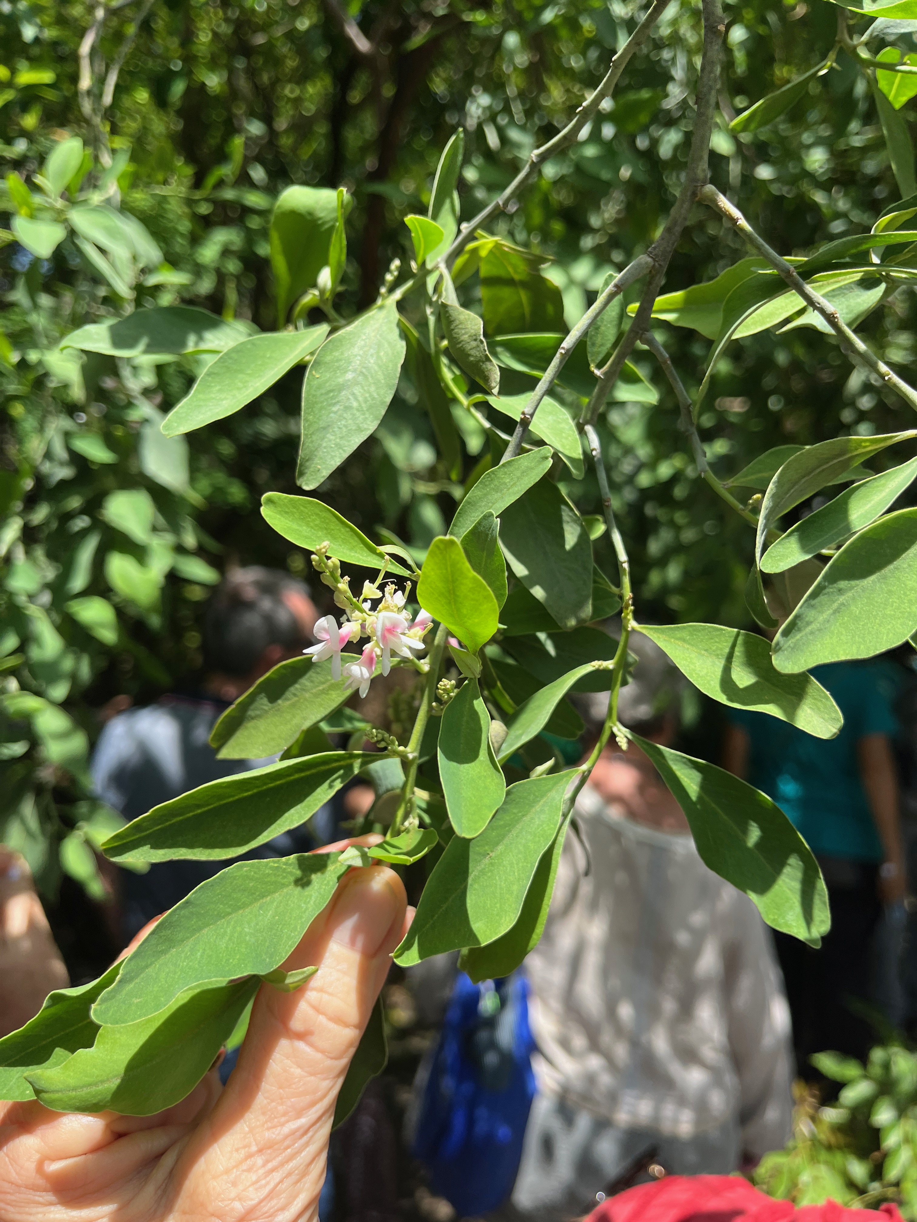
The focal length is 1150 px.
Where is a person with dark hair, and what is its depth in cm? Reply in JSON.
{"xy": [187, 723], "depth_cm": 192.3}
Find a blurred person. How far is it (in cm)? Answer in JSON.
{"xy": [840, 846], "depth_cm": 243.3}
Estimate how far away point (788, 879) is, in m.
0.631
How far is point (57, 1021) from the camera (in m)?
0.629
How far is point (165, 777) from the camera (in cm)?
187.4
